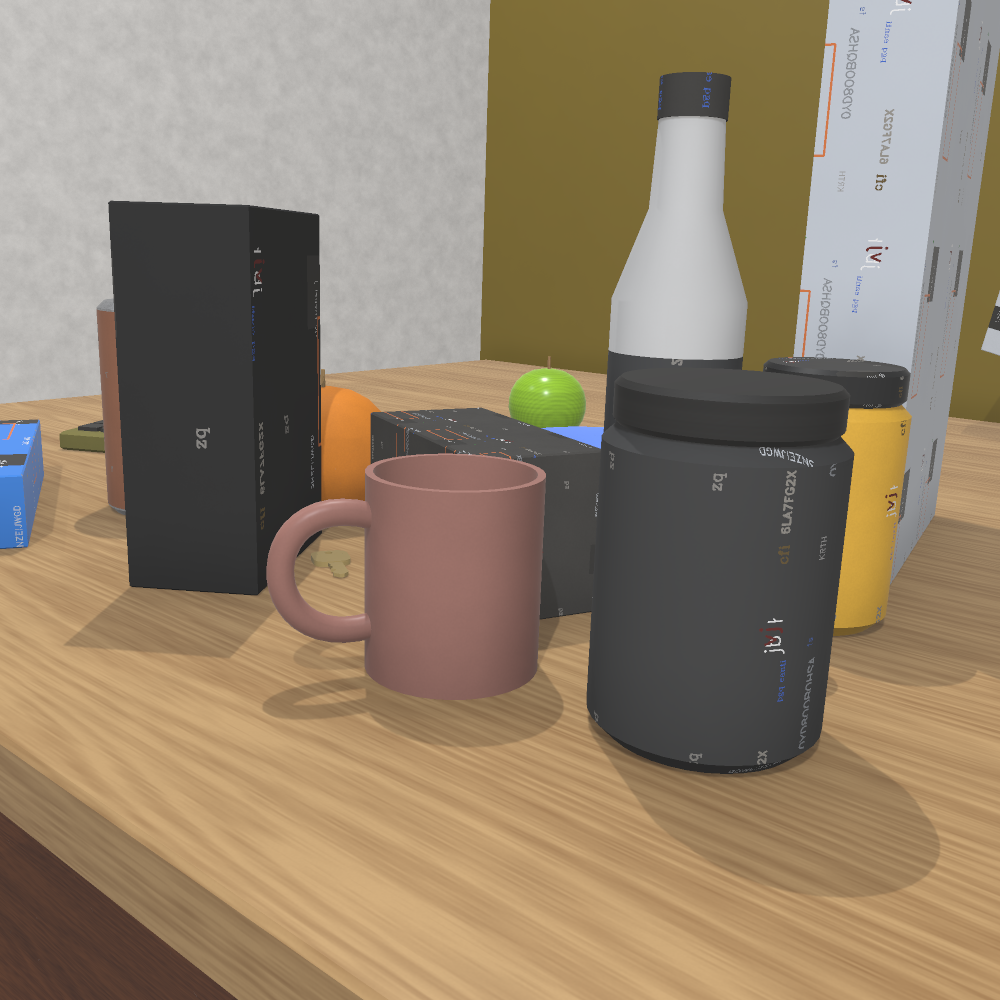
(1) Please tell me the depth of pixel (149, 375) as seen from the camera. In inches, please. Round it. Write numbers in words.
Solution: eighteen inches
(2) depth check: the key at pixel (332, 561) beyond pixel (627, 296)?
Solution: yep
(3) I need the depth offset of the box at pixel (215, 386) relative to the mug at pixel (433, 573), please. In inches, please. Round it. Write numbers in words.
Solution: four inches
